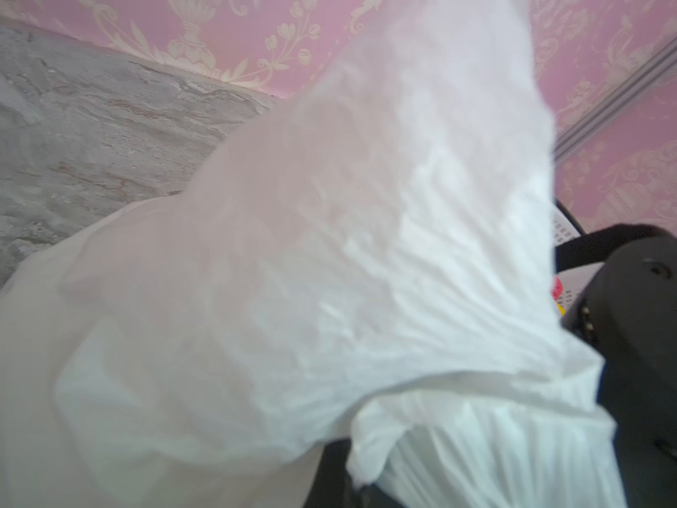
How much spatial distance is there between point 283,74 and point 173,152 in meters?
0.241

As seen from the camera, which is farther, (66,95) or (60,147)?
(66,95)

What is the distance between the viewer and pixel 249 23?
0.425 meters

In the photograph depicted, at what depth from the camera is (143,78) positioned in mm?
401

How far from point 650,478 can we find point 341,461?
0.080m

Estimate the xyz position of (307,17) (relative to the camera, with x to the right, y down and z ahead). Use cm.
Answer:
(-4.5, -33.4, 42.8)

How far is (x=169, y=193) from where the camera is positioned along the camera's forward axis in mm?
333

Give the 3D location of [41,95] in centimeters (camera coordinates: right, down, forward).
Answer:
(-32.9, -16.4, 33.3)

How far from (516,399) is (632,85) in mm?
918

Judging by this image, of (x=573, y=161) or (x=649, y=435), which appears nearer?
(x=649, y=435)

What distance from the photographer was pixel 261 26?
430mm

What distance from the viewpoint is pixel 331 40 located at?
1.504 ft

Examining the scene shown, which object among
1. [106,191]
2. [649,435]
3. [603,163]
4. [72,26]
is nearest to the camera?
[649,435]

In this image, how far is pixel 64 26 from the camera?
0.400m

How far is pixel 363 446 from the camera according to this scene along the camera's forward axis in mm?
63

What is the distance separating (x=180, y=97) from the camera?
1.343ft

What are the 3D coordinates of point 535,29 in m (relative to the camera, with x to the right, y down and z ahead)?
(0.356, -0.379, 0.488)

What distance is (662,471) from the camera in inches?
2.58

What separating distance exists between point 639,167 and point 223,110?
2.876 feet

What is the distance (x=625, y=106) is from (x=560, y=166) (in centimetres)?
17.2

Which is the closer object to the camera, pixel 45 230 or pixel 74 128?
pixel 45 230

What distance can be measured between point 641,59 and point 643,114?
0.109 m

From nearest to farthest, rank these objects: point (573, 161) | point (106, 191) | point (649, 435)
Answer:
point (649, 435) < point (106, 191) < point (573, 161)
